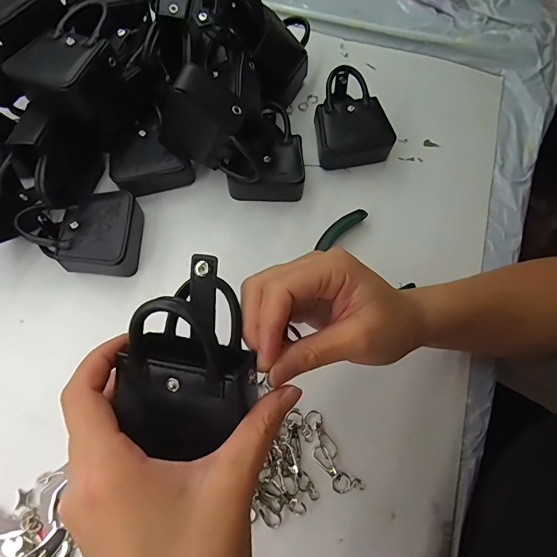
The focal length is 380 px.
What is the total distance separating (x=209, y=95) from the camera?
31.5 cm

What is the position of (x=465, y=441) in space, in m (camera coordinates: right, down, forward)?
(0.157, 0.137, 0.320)

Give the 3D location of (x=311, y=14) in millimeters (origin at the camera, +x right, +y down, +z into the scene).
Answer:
(41, -330, 477)

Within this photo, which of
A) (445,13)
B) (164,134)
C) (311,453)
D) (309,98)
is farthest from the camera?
(445,13)

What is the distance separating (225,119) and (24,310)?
25.2 cm

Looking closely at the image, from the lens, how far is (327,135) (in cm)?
38.8

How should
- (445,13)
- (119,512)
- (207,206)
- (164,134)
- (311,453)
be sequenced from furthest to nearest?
(445,13) > (207,206) > (164,134) > (311,453) > (119,512)

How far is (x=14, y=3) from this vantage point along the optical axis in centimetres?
32.2

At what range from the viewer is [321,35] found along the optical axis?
0.478 m

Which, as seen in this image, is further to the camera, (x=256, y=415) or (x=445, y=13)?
(x=445, y=13)

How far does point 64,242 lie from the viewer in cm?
33.8

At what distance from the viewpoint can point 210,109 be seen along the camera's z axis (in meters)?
0.317

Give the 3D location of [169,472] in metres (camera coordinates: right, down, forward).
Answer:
(-0.046, 0.081, 0.160)

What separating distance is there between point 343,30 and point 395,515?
53.1 centimetres

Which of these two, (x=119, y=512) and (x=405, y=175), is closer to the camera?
(x=119, y=512)

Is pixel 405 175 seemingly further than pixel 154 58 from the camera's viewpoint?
Yes

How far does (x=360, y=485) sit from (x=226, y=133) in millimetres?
314

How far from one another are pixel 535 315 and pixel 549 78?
0.351 metres

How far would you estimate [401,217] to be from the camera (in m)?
0.376

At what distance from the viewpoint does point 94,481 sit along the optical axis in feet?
0.486

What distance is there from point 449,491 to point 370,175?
30.3cm

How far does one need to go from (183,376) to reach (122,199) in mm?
228

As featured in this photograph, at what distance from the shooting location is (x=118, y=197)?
0.354 meters
